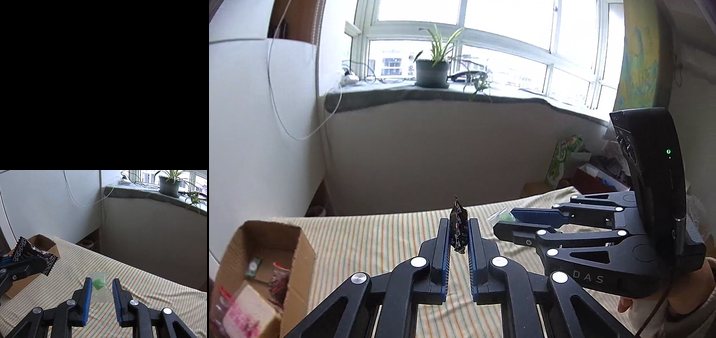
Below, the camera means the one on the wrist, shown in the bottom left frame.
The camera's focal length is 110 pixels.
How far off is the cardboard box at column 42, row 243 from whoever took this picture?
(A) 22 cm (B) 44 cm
(B)
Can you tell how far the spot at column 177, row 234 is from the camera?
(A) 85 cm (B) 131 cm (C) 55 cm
(C)
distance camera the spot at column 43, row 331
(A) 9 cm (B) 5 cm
(B)
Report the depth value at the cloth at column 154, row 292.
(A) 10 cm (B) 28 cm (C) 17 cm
(B)
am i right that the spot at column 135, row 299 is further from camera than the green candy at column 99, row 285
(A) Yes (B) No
(A)
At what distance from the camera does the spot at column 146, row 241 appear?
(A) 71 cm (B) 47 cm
(A)
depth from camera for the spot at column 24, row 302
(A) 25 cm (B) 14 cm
(A)
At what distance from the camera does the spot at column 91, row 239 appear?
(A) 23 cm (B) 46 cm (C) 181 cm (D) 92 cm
(D)
